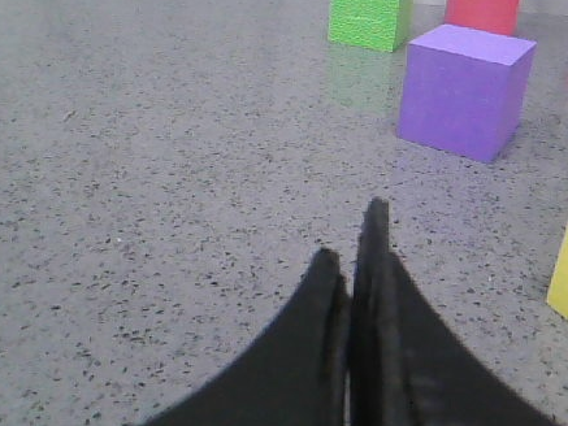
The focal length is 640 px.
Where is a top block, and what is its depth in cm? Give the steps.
Location: (371, 8)
Edges: (331, 2), (411, 11)
Span in pixels = √((411 - 331)² + (11 - 2)²) = 81 px
Physical span ≈ 7.3 cm
Distance = focal length · physical span / span in pixels = 640 · 7.3 / 81 = 57.7 cm
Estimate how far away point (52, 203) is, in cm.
28.6
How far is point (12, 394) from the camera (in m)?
0.190
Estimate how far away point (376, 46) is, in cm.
55.4
